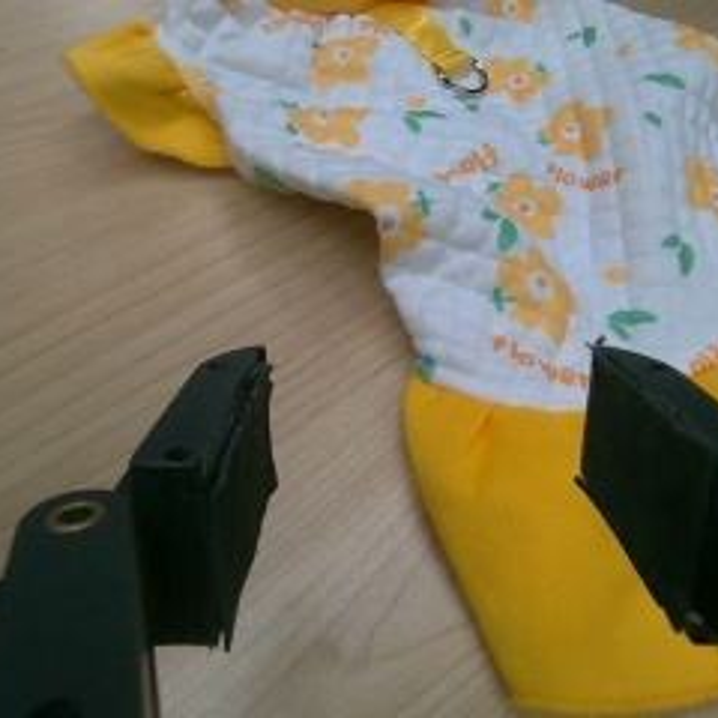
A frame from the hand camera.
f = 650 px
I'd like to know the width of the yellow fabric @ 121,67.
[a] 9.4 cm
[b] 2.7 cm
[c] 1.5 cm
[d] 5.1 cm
b
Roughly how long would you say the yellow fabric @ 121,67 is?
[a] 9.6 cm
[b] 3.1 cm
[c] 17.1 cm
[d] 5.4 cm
d
